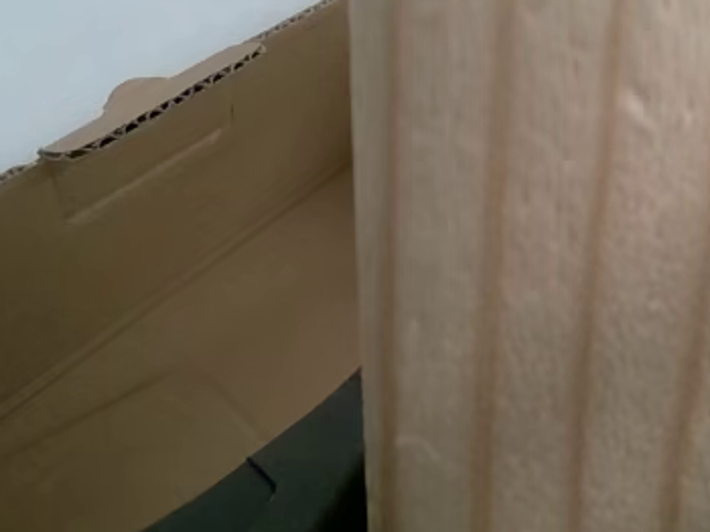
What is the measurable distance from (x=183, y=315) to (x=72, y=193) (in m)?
0.092

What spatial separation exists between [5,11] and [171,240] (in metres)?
0.160

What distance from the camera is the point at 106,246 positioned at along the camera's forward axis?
0.258 meters

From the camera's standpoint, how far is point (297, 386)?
0.302 m

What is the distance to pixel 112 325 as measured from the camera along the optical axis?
0.299 m

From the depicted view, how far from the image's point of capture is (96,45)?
14.56 inches

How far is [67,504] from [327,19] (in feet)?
0.583

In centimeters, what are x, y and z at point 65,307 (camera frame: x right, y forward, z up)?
(-9.1, 26.6, -1.3)

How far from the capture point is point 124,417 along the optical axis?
0.286 m

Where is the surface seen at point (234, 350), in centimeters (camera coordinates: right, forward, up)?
(-4.4, 30.5, -3.1)

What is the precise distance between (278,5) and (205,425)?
0.710ft

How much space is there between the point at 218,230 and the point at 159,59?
0.108m

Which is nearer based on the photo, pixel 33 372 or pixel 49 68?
pixel 33 372

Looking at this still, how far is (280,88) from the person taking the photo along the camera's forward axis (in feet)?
0.865

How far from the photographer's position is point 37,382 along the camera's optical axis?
0.286 m

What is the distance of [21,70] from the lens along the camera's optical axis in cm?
35.7

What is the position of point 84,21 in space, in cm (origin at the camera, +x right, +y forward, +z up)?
(-12.1, 37.5, 11.0)

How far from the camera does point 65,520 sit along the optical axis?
0.267m

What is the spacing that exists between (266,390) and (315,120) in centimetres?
10.2
